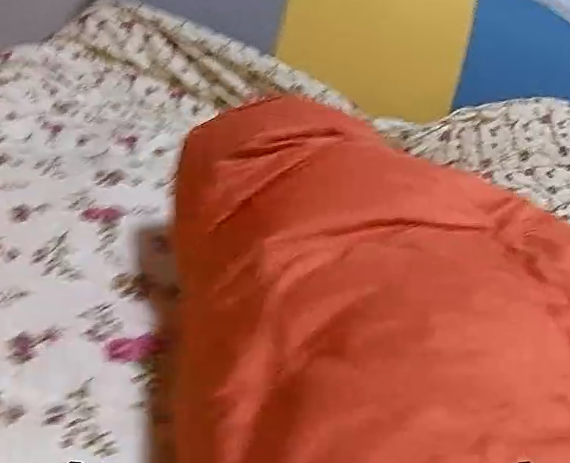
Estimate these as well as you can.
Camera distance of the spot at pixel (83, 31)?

It's 83.7 centimetres away.

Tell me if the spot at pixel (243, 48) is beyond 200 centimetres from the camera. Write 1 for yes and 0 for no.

0

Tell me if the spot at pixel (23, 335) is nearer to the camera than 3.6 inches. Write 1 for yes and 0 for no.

0

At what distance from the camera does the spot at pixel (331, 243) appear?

17.8 centimetres, roughly.

